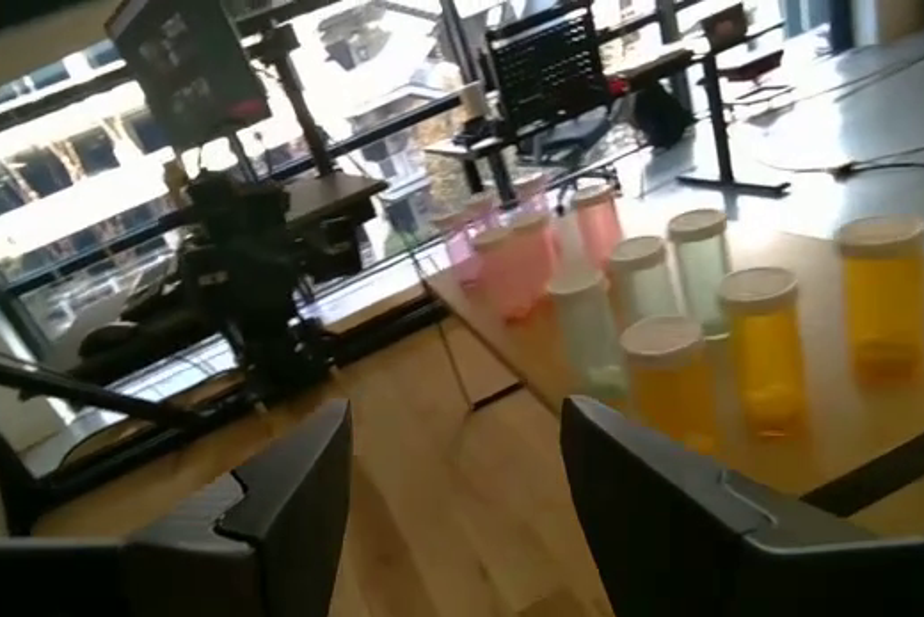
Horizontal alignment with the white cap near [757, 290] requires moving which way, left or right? right
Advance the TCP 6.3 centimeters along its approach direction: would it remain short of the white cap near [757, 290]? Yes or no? yes
